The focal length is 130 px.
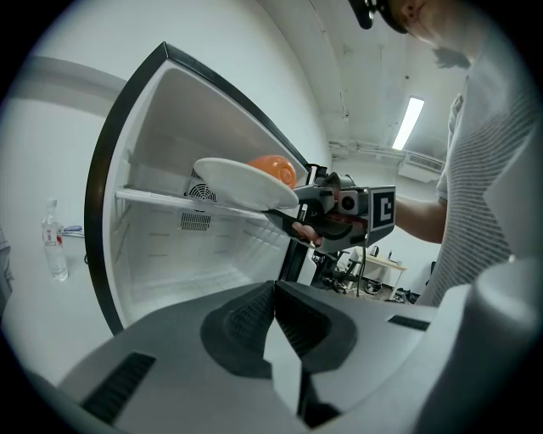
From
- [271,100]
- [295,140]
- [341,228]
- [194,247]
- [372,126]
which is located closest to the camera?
[341,228]

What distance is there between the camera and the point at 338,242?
0.138 metres

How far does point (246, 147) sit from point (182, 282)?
0.405m

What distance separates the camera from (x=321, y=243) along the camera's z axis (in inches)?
5.45

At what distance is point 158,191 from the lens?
0.792ft

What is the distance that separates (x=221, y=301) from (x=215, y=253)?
0.391 m

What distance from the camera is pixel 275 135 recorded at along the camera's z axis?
0.216 meters

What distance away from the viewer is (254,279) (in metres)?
0.417

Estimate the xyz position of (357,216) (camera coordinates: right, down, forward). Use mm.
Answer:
(108, -1, 144)

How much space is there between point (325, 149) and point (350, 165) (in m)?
1.141

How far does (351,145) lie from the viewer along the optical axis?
2.447 metres

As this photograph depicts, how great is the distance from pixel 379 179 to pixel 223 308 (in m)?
3.911

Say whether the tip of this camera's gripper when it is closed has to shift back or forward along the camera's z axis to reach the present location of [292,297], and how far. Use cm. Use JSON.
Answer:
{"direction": "back", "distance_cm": 3.0}

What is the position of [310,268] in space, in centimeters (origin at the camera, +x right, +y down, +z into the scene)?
(12.2, 16.3, 38.5)

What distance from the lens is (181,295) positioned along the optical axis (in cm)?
25.5

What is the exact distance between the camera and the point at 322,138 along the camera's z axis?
2182mm

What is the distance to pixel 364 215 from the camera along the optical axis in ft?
0.441

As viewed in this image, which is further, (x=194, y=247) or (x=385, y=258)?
(x=385, y=258)

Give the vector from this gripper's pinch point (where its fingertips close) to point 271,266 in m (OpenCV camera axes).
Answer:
(-0.010, 0.101, 0.276)

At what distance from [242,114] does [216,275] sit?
454 millimetres

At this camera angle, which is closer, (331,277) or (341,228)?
(341,228)

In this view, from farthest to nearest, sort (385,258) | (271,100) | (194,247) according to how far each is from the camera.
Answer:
(385,258)
(271,100)
(194,247)

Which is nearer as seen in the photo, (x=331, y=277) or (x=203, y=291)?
(x=203, y=291)

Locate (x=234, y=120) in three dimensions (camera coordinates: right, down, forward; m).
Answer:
(-0.061, -0.159, 0.176)

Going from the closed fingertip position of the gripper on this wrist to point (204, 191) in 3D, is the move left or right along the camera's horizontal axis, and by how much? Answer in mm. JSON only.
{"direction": "left", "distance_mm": 196}

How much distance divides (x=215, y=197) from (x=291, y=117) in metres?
1.360

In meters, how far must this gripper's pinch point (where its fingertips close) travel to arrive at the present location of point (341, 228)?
0.099
